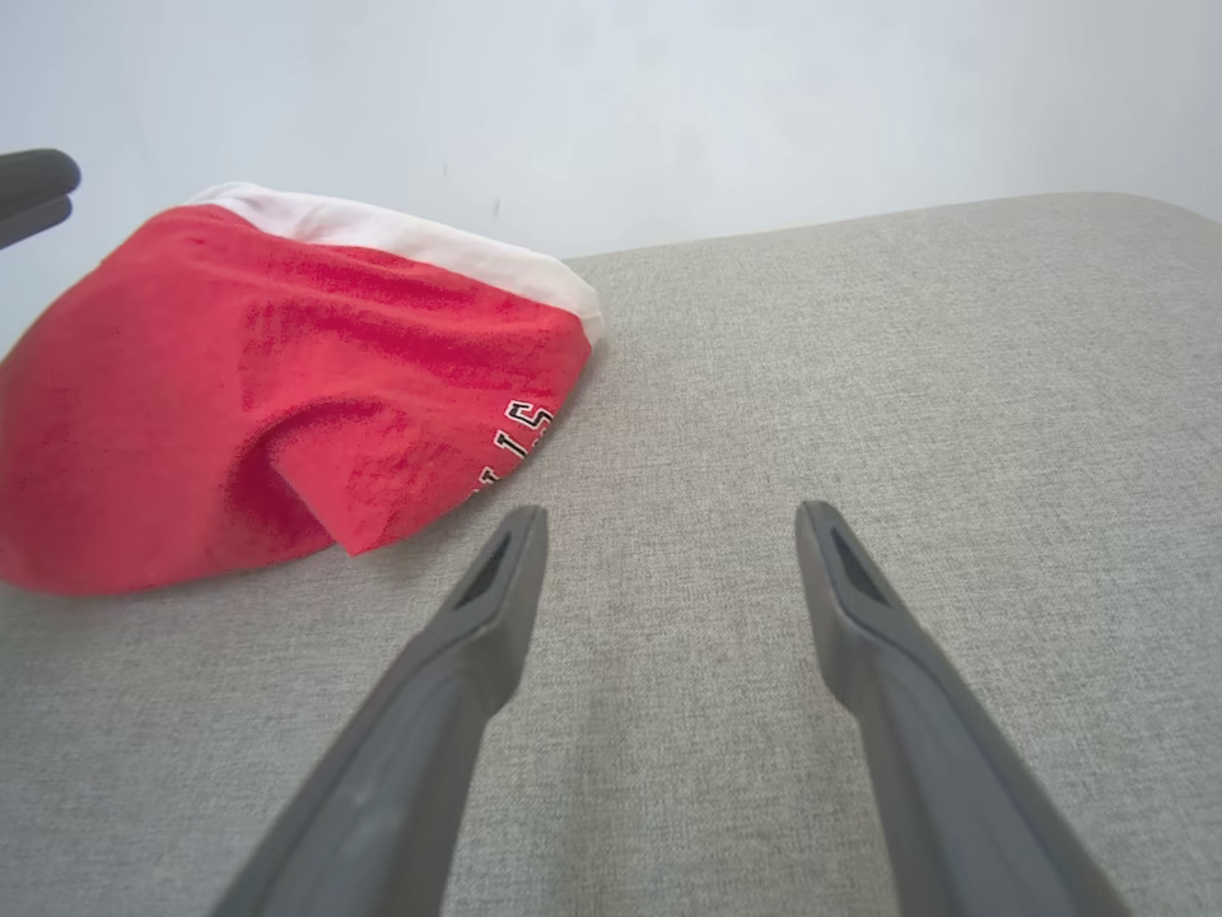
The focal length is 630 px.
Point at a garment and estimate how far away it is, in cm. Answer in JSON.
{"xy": [261, 383], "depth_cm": 16.1}
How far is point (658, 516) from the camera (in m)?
0.197
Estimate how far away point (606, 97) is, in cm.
49.9
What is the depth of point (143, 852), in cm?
14.1
